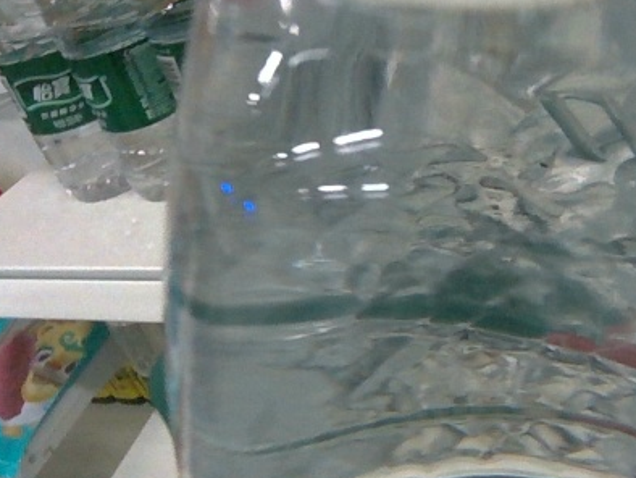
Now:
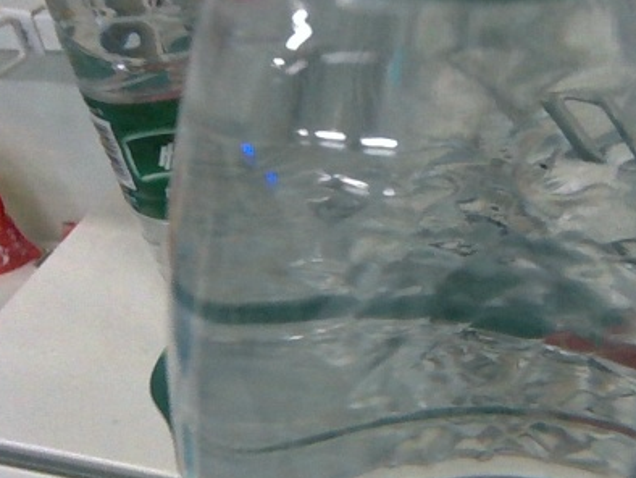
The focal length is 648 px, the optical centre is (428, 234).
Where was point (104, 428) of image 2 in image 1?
[16, 258]
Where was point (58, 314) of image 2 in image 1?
[5, 216]
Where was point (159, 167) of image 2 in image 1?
[34, 101]
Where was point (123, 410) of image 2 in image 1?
[28, 250]
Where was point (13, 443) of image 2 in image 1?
out of view
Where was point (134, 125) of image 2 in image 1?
[17, 77]
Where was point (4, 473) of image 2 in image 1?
out of view
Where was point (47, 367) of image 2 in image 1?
out of view
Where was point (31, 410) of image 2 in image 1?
out of view
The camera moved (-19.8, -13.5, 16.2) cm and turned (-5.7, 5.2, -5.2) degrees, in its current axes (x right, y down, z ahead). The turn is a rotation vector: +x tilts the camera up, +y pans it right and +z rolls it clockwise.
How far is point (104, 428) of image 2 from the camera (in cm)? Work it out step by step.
Same point in image 1: (16, 258)
Lens distortion: small
With the camera's turn undone = (16, 258) rotated by (5.7, -5.2, 5.2) degrees = (-71, 150)
Parallax in y = 150 − 428 = -278 px
Pixels from centre = 150 − 234 = -84 px
Depth = (focal length × move down − pixels from centre × move ahead) / parallax = (648 × (-13.5) − (-84) × 16.2) / (-278) = (-8748 − (-1360.8)) / (-278) = -7387.2 / (-278) = 26.6 cm
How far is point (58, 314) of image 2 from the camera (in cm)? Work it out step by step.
Same point in image 1: (5, 216)
Lens distortion: small
With the camera's turn undone = (5, 216) rotated by (5.7, -5.2, 5.2) degrees = (-83, 103)
Parallax in y = 103 − 314 = -211 px
Pixels from centre = 103 − 234 = -131 px
Depth = (focal length × move down − pixels from centre × move ahead) / parallax = (648 × (-13.5) − (-131) × 16.2) / (-211) = (-8748 − (-2122.2)) / (-211) = -6625.8 / (-211) = 31.4 cm
